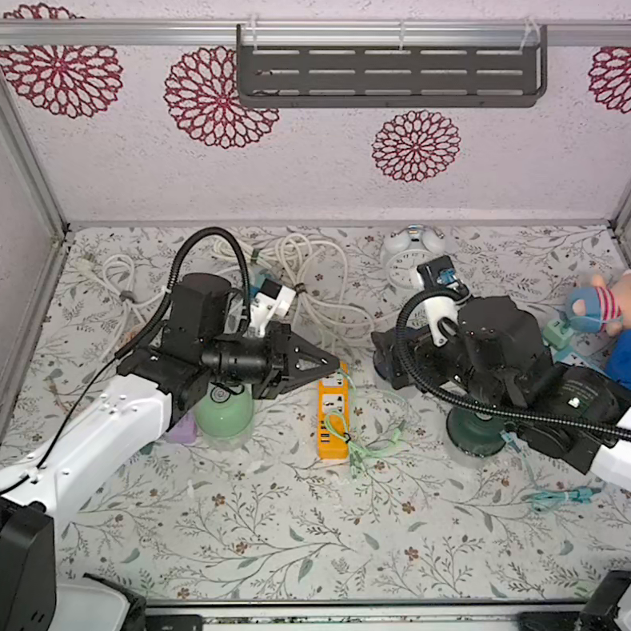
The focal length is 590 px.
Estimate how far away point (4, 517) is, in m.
0.452
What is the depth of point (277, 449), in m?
0.929
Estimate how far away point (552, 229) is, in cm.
124.3
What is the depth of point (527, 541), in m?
0.843
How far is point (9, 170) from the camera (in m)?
1.112
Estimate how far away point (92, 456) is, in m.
0.502
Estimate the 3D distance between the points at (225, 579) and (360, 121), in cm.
79.0
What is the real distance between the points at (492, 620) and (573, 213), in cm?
83.1
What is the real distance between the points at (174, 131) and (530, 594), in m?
0.943
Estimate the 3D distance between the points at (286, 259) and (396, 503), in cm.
48.4
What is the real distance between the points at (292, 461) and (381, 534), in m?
0.169
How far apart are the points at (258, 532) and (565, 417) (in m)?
0.512
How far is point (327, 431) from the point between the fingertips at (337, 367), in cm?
18.5
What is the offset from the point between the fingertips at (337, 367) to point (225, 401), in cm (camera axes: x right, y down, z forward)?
-15.8, 6.3, 9.9
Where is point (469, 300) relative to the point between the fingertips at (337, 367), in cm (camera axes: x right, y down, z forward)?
13.3, -9.0, -14.4
